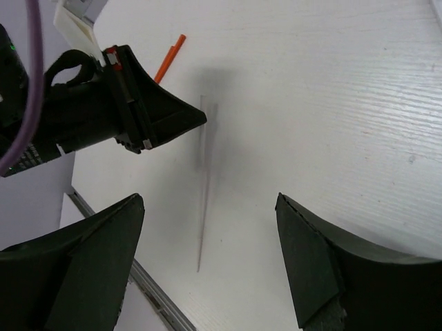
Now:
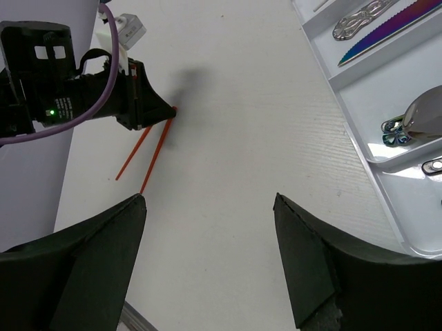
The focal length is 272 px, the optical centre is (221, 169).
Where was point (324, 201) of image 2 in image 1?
[387, 169]
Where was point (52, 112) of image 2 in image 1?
moved
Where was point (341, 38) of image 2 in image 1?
out of view
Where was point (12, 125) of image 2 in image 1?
moved
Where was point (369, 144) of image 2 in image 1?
out of view
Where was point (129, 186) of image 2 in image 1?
hidden
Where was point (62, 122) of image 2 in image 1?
moved
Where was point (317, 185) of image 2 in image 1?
[378, 146]
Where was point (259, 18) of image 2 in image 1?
out of view
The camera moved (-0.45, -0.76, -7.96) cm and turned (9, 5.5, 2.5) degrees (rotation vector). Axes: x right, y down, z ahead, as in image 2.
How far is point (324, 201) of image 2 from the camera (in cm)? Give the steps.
Same point in image 1: (387, 169)
Lens distortion: small
Without the rotation = (387, 169) rotated by (-9, -5.5, -2.5) degrees = (355, 205)
Parallax in x = 355 - 324 = 31 px
Pixels from centre = 355 - 221 = 134 px
Depth = (focal length * move right - pixels from centre * move ahead) / parallax = (272 * (-0.45) - 134 * (-7.96)) / 31 = (-122.4 - (-1066.64)) / 31 = 944.24 / 31 = 30.5 cm
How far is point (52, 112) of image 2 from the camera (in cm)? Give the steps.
Same point in image 1: it moved, so can't triangulate
Estimated depth ~ 32.2 cm
